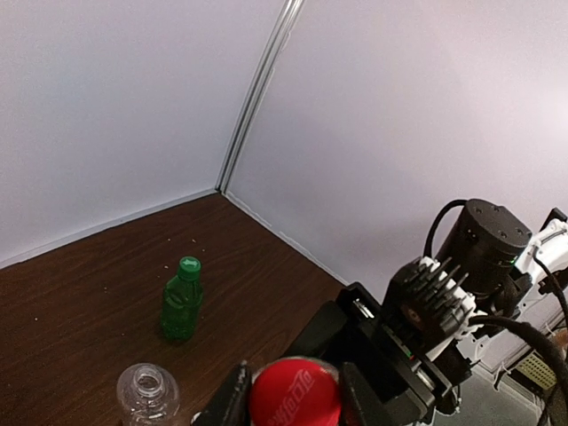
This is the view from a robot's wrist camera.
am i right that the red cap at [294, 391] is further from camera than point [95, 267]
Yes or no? No
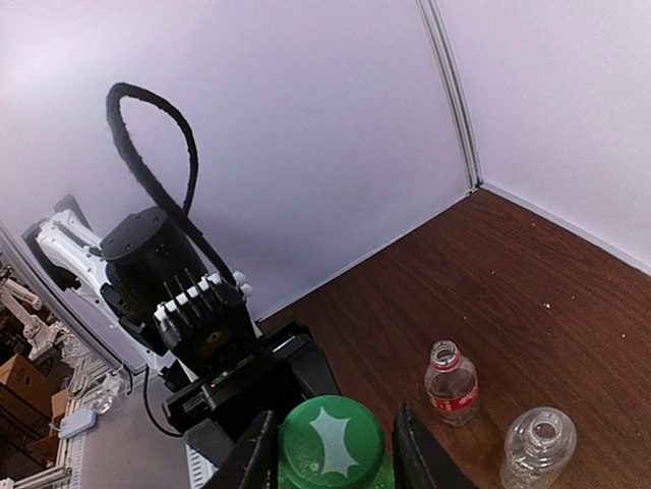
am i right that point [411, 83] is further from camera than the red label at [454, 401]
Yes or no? Yes
